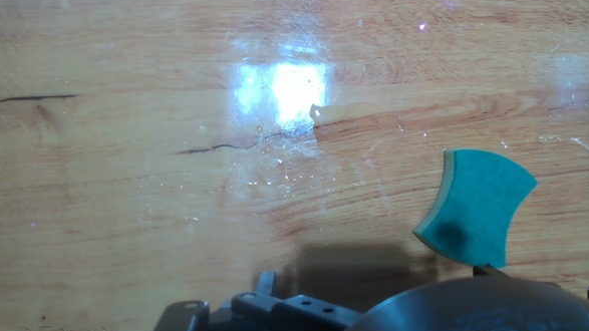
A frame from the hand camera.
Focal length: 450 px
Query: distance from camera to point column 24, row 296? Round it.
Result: 43 cm
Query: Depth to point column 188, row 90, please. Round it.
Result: 43 cm
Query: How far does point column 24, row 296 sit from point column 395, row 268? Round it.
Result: 35 cm
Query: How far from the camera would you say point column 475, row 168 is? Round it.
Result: 40 cm
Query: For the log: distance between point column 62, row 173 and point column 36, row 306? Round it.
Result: 13 cm
